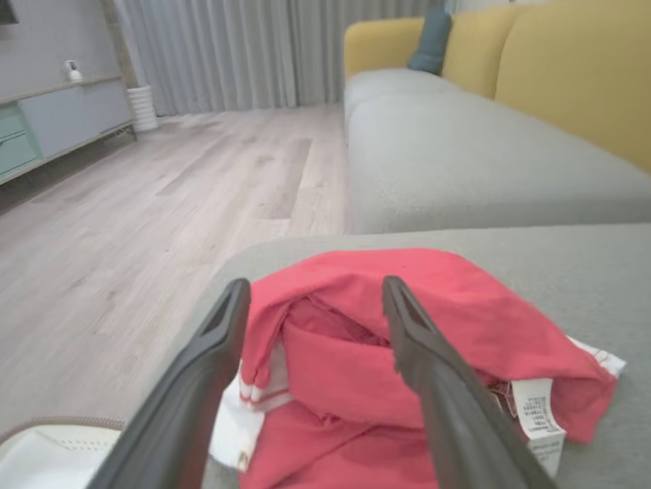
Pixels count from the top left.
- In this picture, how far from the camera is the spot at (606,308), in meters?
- 0.291 meters.
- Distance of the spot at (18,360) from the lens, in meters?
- 0.762 meters.
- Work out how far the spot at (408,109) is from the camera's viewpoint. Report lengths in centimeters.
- 115.4 centimeters.
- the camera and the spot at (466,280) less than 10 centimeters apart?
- No.
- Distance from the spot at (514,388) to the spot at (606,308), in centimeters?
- 17.9 centimeters.
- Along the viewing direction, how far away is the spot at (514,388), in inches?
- 7.3 inches.
